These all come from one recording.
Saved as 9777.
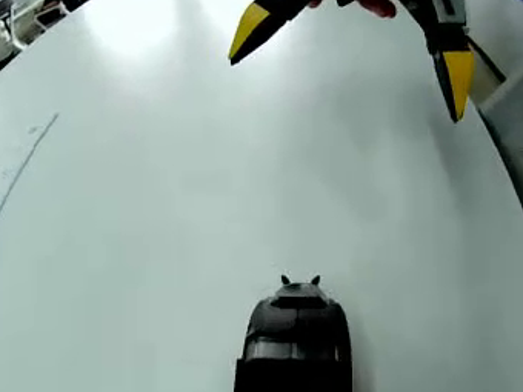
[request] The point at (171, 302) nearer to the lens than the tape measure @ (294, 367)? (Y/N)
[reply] N
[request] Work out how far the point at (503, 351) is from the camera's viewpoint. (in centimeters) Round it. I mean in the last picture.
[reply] 16
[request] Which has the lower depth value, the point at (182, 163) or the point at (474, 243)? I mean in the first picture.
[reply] point at (474, 243)
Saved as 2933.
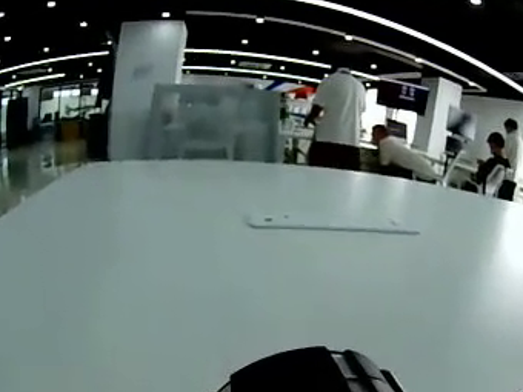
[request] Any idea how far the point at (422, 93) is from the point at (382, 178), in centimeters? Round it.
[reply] 335
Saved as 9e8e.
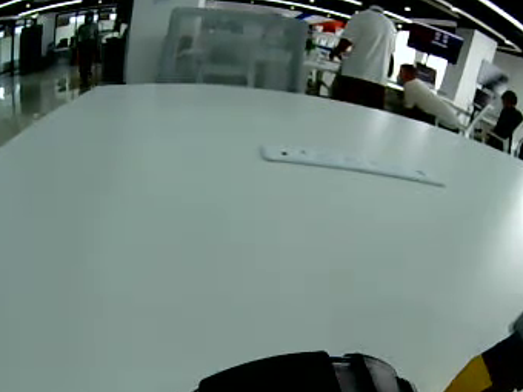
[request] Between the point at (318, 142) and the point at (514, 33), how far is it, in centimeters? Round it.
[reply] 657
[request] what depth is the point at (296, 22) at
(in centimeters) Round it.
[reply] 103
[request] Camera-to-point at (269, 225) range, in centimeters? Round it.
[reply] 28
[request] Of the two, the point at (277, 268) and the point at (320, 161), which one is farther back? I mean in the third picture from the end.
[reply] point at (320, 161)
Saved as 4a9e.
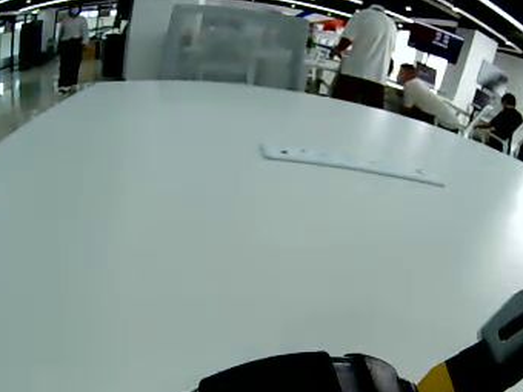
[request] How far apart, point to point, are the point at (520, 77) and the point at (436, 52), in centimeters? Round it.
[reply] 337
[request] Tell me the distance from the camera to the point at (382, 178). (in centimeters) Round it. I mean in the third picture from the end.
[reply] 101
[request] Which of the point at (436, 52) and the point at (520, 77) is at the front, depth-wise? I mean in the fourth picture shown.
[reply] point at (436, 52)
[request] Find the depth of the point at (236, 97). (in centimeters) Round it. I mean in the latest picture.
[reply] 74
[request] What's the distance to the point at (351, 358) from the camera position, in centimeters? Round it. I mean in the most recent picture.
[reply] 8
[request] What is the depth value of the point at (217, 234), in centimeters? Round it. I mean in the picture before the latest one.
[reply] 26
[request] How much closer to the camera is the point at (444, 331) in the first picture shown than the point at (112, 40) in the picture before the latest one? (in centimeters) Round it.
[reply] 415
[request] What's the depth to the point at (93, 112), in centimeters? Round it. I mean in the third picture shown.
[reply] 57
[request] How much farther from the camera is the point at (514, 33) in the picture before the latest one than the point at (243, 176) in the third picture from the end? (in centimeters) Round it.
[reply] 340
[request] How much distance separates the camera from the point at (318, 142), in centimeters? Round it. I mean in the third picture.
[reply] 53
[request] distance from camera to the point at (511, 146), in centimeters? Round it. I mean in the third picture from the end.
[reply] 358
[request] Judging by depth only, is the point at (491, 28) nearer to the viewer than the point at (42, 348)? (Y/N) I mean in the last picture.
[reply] N
